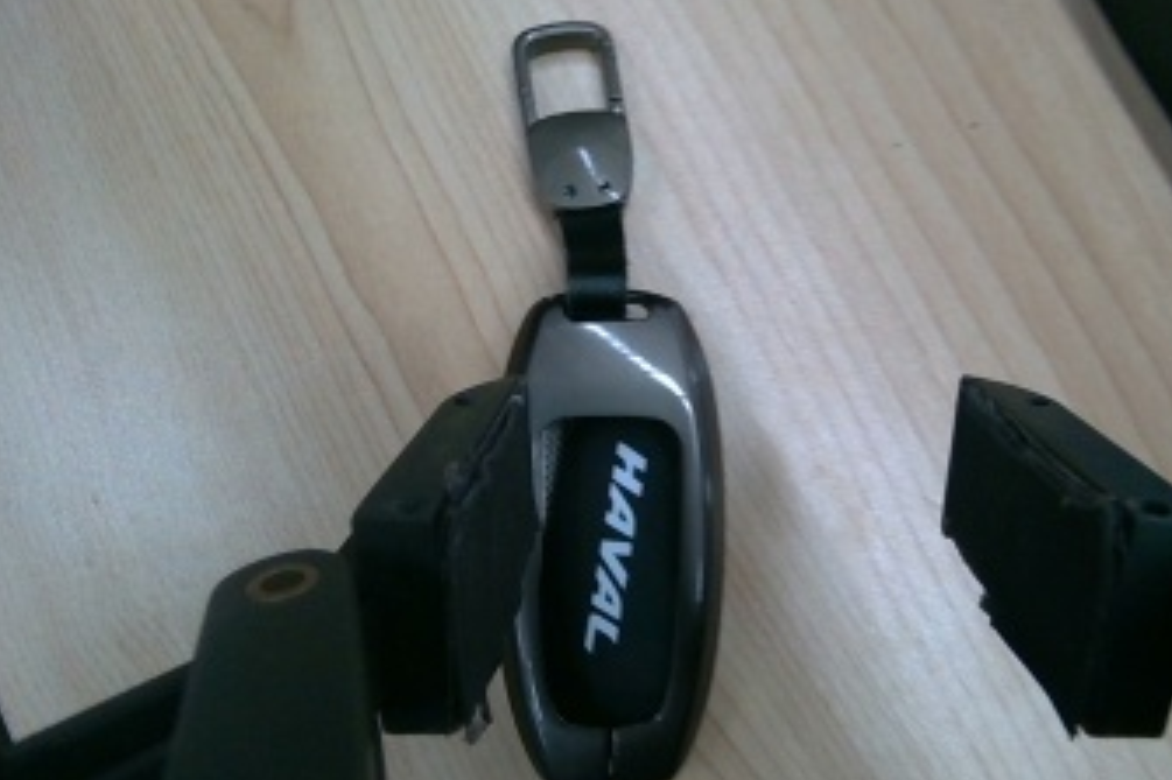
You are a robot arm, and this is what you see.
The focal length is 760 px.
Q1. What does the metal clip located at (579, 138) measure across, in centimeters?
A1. Somewhere near 2.0 cm.

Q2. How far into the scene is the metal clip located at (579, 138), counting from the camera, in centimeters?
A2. I'd estimate 15.1 cm.

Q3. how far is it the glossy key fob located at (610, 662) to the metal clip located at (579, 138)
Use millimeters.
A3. 100 mm or so.

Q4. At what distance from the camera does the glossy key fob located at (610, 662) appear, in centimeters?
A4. Its depth is about 13.2 cm.

